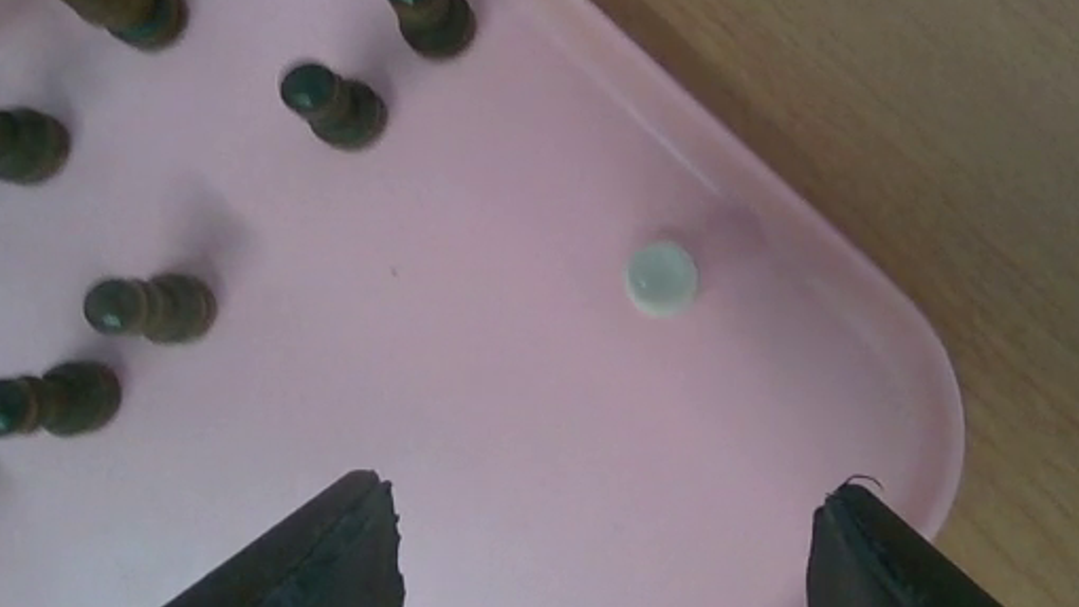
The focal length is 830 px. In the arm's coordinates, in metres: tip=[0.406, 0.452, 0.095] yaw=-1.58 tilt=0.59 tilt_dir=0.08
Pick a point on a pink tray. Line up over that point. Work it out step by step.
Pink tray: pixel (608, 468)
Where the gripper would land: (633, 446)
Gap right in the picture ≈ -0.005 m
Gap up in the picture ≈ -0.004 m
Picture right, in the arm's axes = (cos(yaw), sin(yaw)) = (cos(-1.58), sin(-1.58)) = (-0.009, -1.000)
Picture up, in the arm's axes = (-sin(yaw), cos(yaw)) = (1.000, -0.009)
Move = gap right * picture right + gap up * picture up = -0.005 * (-0.009, -1.000) + (-0.004) * (1.000, -0.009) = (-0.004, 0.005) m
Target = tip + move = (0.406, 0.452) + (-0.004, 0.005) = (0.402, 0.457) m
Distance to move = sqrt((-0.004)^2 + 0.005^2) = 0.006 m
Already lined up (within 0.02 m)? 0.006 < 0.02, so yes
